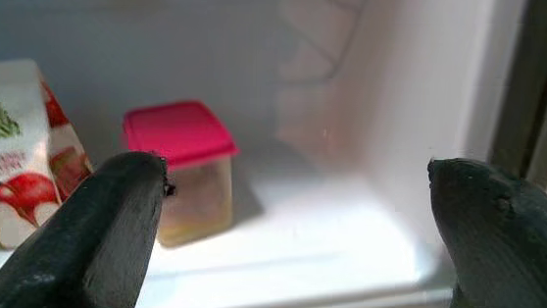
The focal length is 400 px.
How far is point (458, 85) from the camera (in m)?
0.20
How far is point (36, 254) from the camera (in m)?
0.06
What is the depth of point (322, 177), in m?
0.34
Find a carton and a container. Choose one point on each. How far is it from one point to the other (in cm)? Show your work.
Carton: at (1, 153), depth ~ 24.5 cm
Container: at (178, 168), depth ~ 24.0 cm
Offset across the image ~ 11.1 cm
Depth offset = 24.5 - 24.0 = 0.5 cm
Total distance = sqrt(offset across the image**2 + depth offset**2) = sqrt(11.1**2 + 0.5**2) = 11.1 cm
